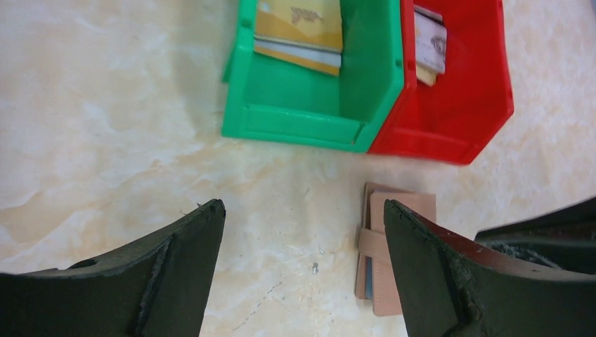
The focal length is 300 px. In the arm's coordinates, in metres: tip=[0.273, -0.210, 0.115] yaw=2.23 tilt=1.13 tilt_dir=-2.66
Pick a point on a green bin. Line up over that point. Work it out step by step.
Green bin: pixel (313, 116)
Spot straight below the gripper: (257, 219)
Gap right in the picture ≈ 0.028 m
Gap up in the picture ≈ 0.074 m
Picture right, in the arm's axes = (cos(yaw), sin(yaw)) = (cos(2.23), sin(2.23)) = (-0.612, 0.790)
Picture up, in the arm's axes = (-sin(yaw), cos(yaw)) = (-0.790, -0.612)
Move = gap right × picture right + gap up × picture up = 0.028 × (-0.612, 0.790) + 0.074 × (-0.790, -0.612) = (-0.076, -0.023) m
Goal = tip + move = (0.273, -0.210) + (-0.076, -0.023) = (0.197, -0.233) m
Distance to move = √((-0.076)² + (-0.023)²) = 0.079 m
Lined up already (within 0.02 m)? 0.079 ≥ 0.02, so no
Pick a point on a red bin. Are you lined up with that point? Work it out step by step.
Red bin: pixel (448, 116)
Spot straight below the gripper: (257, 219)
Gap right in the picture ≈ 0.193 m
Gap up in the picture ≈ 0.111 m
Picture right, in the arm's axes = (cos(yaw), sin(yaw)) = (cos(2.23), sin(2.23)) = (-0.612, 0.790)
Picture up, in the arm's axes = (-sin(yaw), cos(yaw)) = (-0.790, -0.612)
Move = gap right × picture right + gap up × picture up = 0.193 × (-0.612, 0.790) + 0.111 × (-0.790, -0.612) = (-0.206, 0.085) m
Goal = tip + move = (0.273, -0.210) + (-0.206, 0.085) = (0.067, -0.125) m
Distance to move = √((-0.206)² + 0.085²) = 0.223 m
Lined up (within 0.02 m)? 0.223 ≥ 0.02, so no
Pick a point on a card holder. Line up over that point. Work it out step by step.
Card holder: pixel (375, 279)
Spot straight below the gripper: (257, 219)
Gap right in the picture ≈ 0.099 m
Gap up in the picture ≈ -0.047 m
Picture right, in the arm's axes = (cos(yaw), sin(yaw)) = (cos(2.23), sin(2.23)) = (-0.612, 0.790)
Picture up, in the arm's axes = (-sin(yaw), cos(yaw)) = (-0.790, -0.612)
Move = gap right × picture right + gap up × picture up = 0.099 × (-0.612, 0.790) + (-0.047) × (-0.790, -0.612) = (-0.023, 0.107) m
Goal = tip + move = (0.273, -0.210) + (-0.023, 0.107) = (0.250, -0.103) m
Distance to move = √((-0.023)² + 0.107²) = 0.109 m
Lined up already (within 0.02 m)? 0.109 ≥ 0.02, so no
